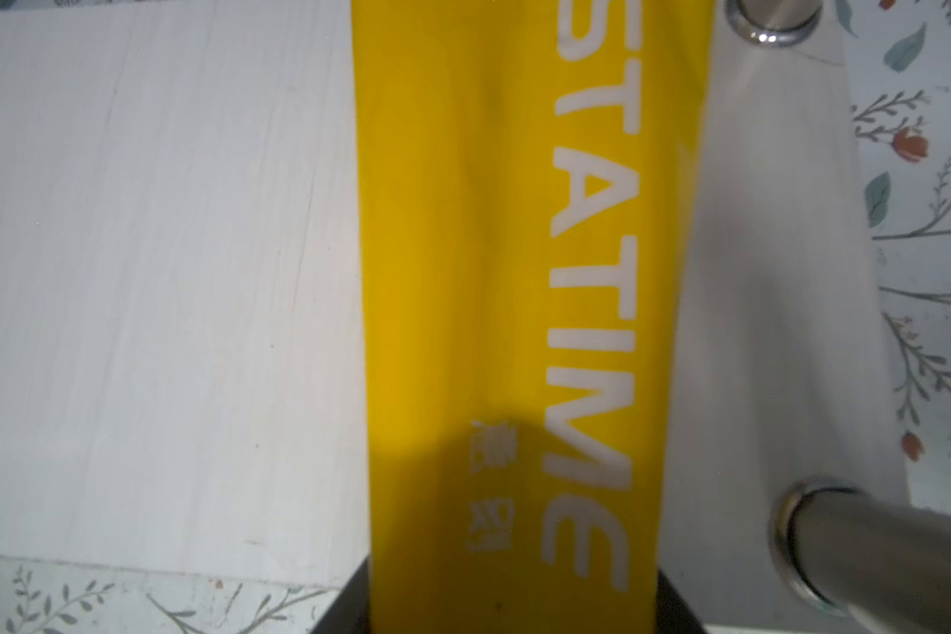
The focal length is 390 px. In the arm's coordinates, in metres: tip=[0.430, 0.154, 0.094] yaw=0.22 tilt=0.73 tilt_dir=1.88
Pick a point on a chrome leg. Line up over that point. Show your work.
Chrome leg: at (880, 551)
Where the gripper would land: (520, 528)
Gap right in the image ≈ 0.075 m
Gap up in the image ≈ 0.003 m
Image right, in the arm's axes = (cos(yaw), sin(yaw)) = (cos(0.22), sin(0.22)) = (0.976, 0.218)
Image up, in the arm's axes = (-sin(yaw), cos(yaw)) = (-0.218, 0.976)
Move = gap right · image right + gap up · image up = 0.075 · (0.976, 0.218) + 0.003 · (-0.218, 0.976) = (0.073, 0.019) m
Target = tip + move = (0.430, 0.154) + (0.073, 0.019) = (0.503, 0.173) m
Distance to move = √(0.073² + 0.019²) = 0.075 m
Lined up before the move (within 0.02 m)? 0.075 ≥ 0.02, so no
